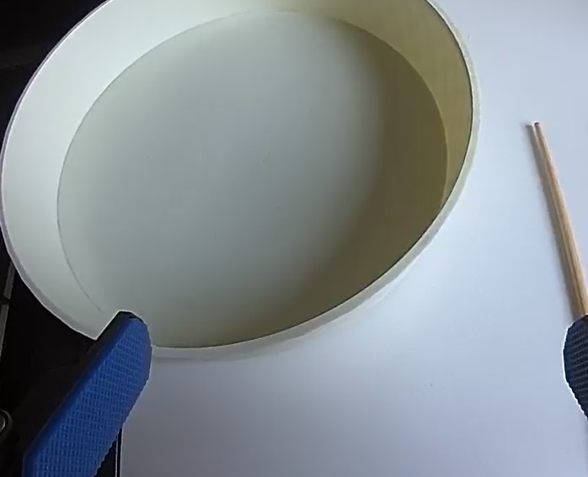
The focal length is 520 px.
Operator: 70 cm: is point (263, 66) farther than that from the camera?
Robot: Nope
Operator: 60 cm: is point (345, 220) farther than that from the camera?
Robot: Nope
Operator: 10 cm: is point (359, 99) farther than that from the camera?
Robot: Yep
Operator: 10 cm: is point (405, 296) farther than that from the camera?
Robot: Yep
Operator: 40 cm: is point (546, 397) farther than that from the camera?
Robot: Nope
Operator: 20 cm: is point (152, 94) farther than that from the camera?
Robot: Yep
